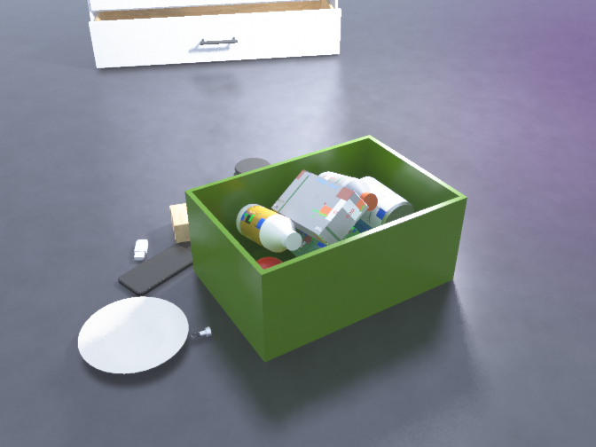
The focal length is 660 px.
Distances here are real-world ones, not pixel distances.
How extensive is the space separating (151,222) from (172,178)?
0.562 ft

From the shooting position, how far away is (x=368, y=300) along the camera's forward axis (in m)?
1.063

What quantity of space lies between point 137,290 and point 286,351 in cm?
29.2

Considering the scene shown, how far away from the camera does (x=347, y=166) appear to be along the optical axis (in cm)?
124.8

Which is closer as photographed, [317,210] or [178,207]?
[317,210]

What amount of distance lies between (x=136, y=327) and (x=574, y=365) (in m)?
0.677

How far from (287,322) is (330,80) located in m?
1.091

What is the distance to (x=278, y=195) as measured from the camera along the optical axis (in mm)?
1192

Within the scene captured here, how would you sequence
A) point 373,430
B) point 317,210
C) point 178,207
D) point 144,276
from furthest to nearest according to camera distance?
point 178,207 → point 144,276 → point 317,210 → point 373,430

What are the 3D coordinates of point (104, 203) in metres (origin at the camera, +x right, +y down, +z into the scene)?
(-0.406, -0.042, 1.368)

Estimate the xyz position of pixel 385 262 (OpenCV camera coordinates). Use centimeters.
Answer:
(13.7, 6.0, 103.8)

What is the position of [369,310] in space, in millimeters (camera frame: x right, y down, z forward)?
(116, 142, 1079)

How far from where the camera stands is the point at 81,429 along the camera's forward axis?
89.5 centimetres

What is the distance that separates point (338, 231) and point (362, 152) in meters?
0.286

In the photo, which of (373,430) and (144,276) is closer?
(373,430)

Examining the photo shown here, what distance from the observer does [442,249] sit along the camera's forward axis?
1.103 meters

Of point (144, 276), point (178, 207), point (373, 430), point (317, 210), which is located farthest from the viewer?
point (178, 207)

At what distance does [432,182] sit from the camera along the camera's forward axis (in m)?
1.120

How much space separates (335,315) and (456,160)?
635 mm

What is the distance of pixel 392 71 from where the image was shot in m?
1.966

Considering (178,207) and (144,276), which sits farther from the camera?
(178,207)

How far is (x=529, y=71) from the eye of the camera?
1.961m

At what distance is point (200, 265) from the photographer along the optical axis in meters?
1.134
